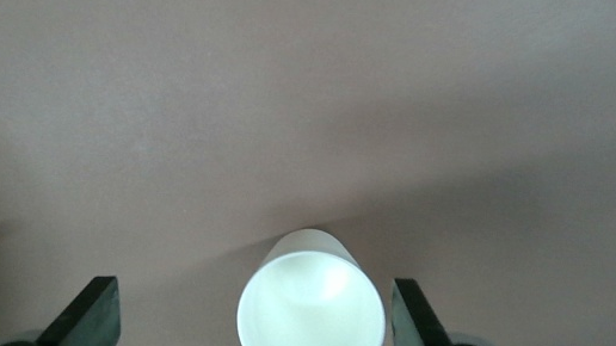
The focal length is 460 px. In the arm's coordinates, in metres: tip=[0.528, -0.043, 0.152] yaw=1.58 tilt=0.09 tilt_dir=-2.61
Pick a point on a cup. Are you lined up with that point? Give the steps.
Cup: at (334, 302)
Going straight down, the gripper lands at: (280, 215)
Error right in the image ≈ 0.036 m
Error up in the image ≈ -0.057 m
Image right, in the arm's axes = (cos(yaw), sin(yaw)) = (cos(1.58), sin(1.58)) = (-0.009, 1.000)
Image up, in the arm's axes = (-sin(yaw), cos(yaw)) = (-1.000, -0.009)
Move = error right × image right + error up × image up = 0.036 × (-0.009, 1.000) + (-0.057) × (-1.000, -0.009) = (0.057, 0.037) m
Goal = tip + move = (0.528, -0.043) + (0.057, 0.037) = (0.585, -0.006) m
Distance to move = √(0.057² + 0.037²) = 0.068 m
Lined up (within 0.02 m)? 0.068 ≥ 0.02, so no
